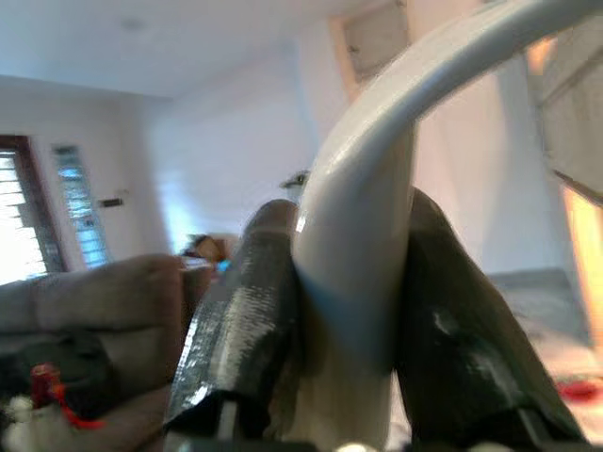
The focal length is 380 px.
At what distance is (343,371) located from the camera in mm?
72

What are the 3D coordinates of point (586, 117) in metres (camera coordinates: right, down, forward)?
(0.749, -0.268, 0.987)

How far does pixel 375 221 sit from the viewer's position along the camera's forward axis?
0.059 m

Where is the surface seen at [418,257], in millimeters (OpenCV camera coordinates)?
(20, 6, 64)

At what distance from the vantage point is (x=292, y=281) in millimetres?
64

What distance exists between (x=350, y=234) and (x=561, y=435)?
5.6 cm

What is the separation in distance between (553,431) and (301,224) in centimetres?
6.0

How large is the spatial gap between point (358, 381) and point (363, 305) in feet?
0.061

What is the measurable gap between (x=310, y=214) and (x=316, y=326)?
2.0cm

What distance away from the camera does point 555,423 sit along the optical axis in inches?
2.76

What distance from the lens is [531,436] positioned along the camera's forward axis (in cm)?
7.0

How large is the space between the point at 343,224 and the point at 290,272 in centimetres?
1.3

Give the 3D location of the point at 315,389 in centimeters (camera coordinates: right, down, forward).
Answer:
(0.3, 3.3, 7.4)

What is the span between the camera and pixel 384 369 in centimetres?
7.3

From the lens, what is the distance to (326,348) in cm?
6.9

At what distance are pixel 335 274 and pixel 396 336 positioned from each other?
0.019 meters

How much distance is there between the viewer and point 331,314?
0.066 meters

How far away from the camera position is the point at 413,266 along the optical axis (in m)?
0.065
